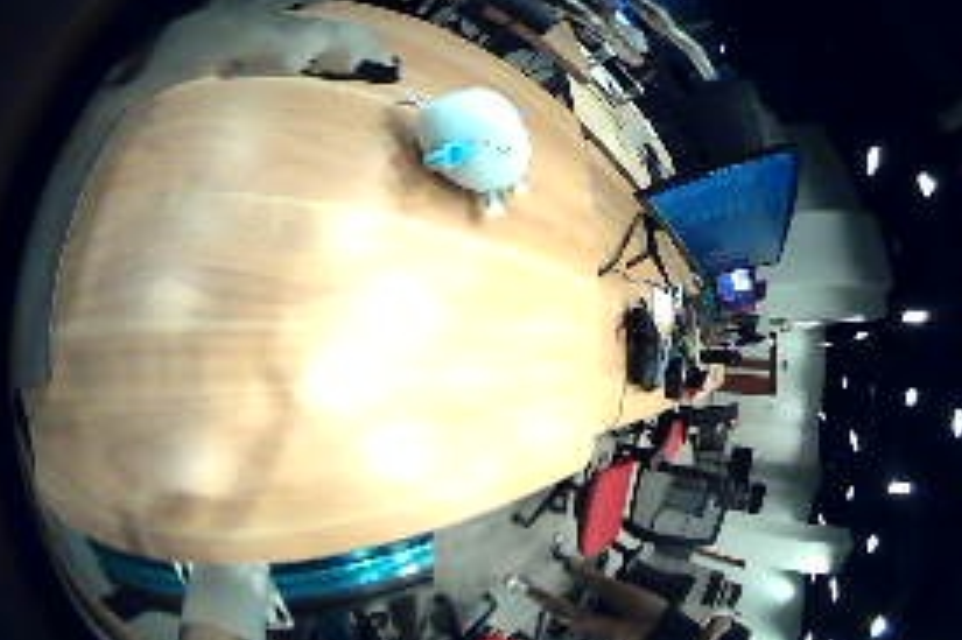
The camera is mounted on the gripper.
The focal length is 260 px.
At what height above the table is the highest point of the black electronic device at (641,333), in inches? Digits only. 0.6
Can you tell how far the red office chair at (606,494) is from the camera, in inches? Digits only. 40.3
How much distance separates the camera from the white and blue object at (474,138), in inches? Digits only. 7.5
